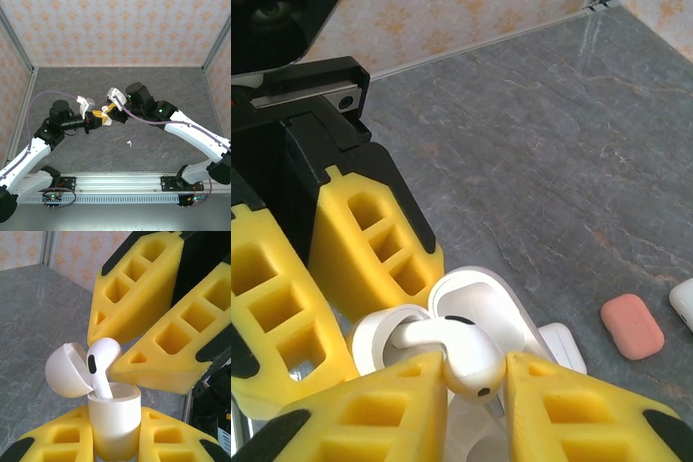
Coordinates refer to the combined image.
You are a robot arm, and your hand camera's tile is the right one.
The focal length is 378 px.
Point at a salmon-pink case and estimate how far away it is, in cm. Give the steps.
Location: (633, 327)
Opposite edges: (612, 339), (651, 315)
Size in the image = √((651 − 612)² + (339 − 315)²) = 46 px
Physical size ≈ 4.4 cm
Depth = focal length × physical size / size in the image = 378 × 4.4 / 46 = 36.2 cm
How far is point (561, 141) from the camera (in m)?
0.502
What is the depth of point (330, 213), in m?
0.104
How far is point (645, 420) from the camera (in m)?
0.061
